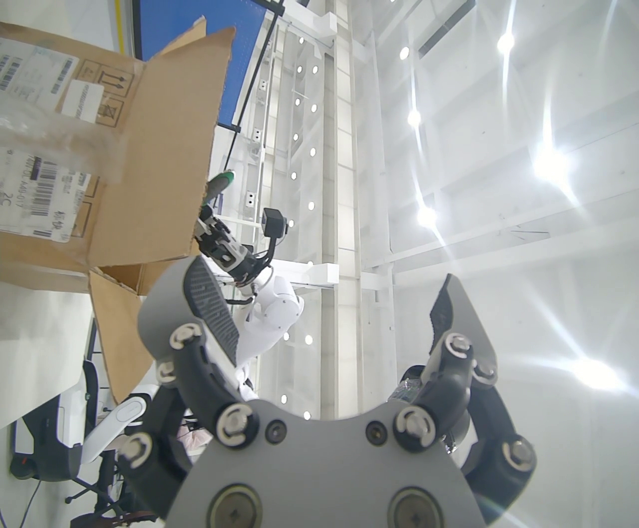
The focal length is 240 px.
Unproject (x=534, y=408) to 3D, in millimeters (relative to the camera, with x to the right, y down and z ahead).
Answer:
(2708, 1877, 2881)

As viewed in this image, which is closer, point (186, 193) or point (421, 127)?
point (186, 193)

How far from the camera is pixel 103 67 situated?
0.21 m

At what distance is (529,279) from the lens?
121.16 inches

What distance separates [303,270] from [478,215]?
3.30 metres

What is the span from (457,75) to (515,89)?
3.258 ft

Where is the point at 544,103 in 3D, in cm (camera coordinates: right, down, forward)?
(281.4, -208.3, 279.2)

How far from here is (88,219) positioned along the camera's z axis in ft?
0.63

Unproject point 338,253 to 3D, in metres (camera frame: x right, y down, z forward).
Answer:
(0.265, -0.221, 4.934)

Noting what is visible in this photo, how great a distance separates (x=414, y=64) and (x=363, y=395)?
6490 millimetres

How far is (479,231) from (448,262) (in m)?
0.65

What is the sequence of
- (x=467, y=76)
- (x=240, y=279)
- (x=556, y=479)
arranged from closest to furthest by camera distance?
(x=240, y=279) → (x=556, y=479) → (x=467, y=76)

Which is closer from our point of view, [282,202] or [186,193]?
[186,193]

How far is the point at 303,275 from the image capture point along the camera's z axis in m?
5.14

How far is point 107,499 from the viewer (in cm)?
149.3

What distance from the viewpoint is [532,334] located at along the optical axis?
3.01 metres

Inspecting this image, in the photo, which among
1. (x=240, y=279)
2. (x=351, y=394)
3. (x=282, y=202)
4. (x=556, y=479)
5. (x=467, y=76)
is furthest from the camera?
(x=282, y=202)

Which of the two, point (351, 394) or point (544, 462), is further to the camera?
point (351, 394)

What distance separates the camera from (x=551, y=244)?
289.3cm

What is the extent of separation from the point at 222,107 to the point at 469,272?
404.9 centimetres

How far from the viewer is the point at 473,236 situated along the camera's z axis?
361.5 centimetres

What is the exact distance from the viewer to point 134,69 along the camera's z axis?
225 millimetres

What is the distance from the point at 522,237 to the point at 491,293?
89.4cm
